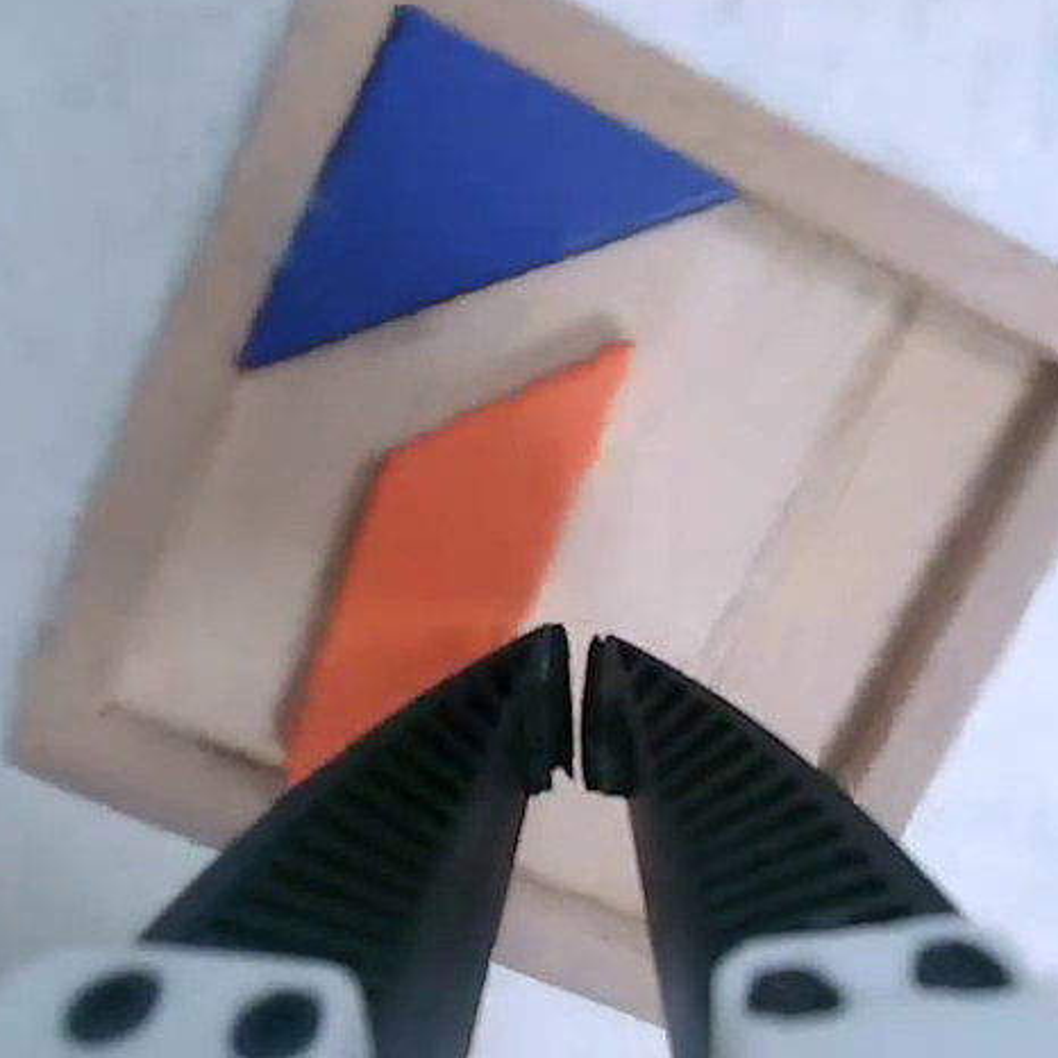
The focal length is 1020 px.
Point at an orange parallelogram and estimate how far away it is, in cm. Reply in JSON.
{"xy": [452, 536], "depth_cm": 14.6}
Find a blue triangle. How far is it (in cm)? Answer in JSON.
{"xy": [464, 185], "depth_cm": 13.5}
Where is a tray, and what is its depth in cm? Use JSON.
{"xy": [938, 536], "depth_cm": 15.0}
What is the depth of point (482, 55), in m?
0.130
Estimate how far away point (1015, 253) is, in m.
0.138
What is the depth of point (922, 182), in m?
0.136
